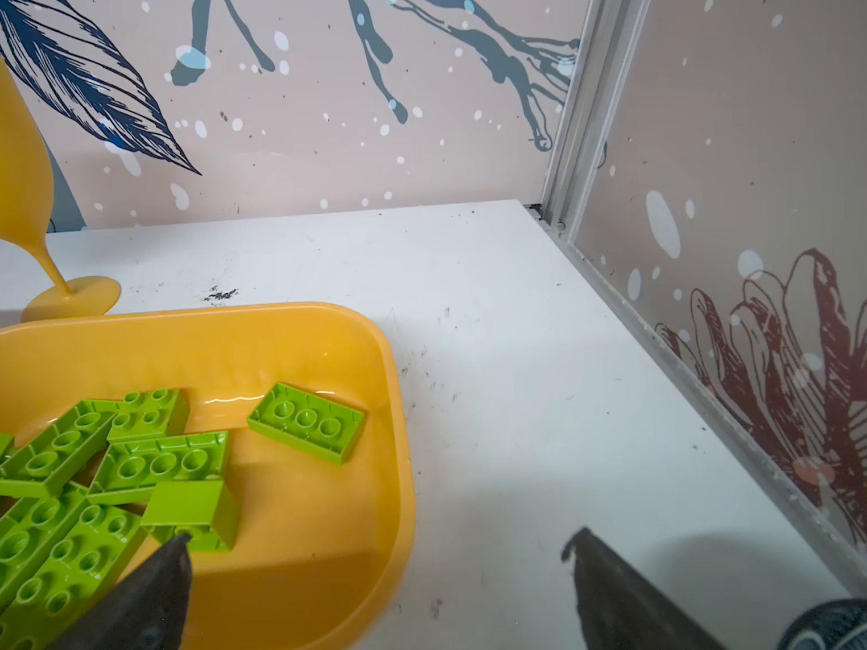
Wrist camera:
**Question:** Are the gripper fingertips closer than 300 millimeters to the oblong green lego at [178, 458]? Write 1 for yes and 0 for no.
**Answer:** 1

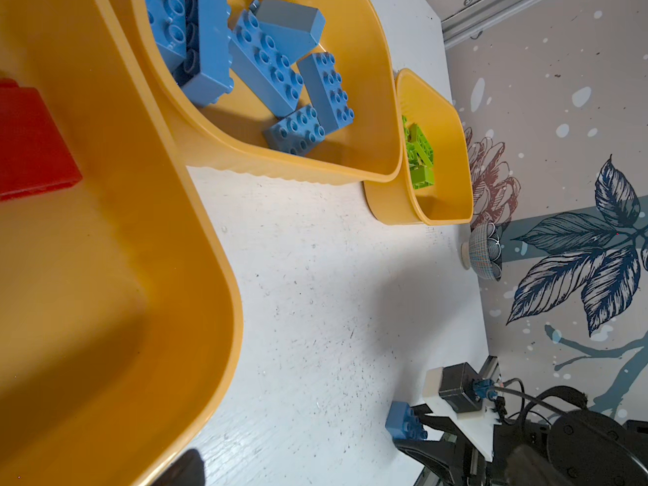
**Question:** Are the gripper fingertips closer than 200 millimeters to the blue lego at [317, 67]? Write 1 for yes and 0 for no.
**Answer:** 0

